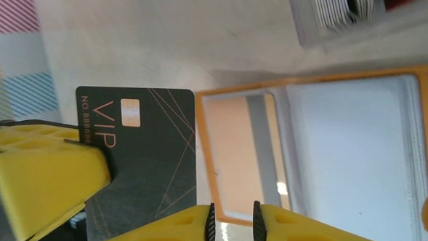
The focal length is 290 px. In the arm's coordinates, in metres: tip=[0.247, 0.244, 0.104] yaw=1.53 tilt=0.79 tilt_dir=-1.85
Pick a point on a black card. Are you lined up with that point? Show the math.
Black card: at (146, 147)
Going straight down, the gripper lands at: (351, 140)
Error right in the picture ≈ -0.045 m
Error up in the picture ≈ 0.013 m, ignoring height (the point only appears below the landing spot because of the viewpoint)
Picture right, in the arm's axes = (cos(yaw), sin(yaw)) = (cos(1.53), sin(1.53)) = (0.041, 0.999)
Picture up, in the arm's axes = (-sin(yaw), cos(yaw)) = (-0.999, 0.041)
Move = error right × picture right + error up × picture up = -0.045 × (0.041, 0.999) + 0.013 × (-0.999, 0.041) = (-0.015, -0.044) m
New position = tip + move = (0.247, 0.244) + (-0.015, -0.044) = (0.232, 0.200) m
Distance to move = √((-0.015)² + (-0.044)²) = 0.046 m
Lined up (within 0.02 m)? 0.046 ≥ 0.02, so no
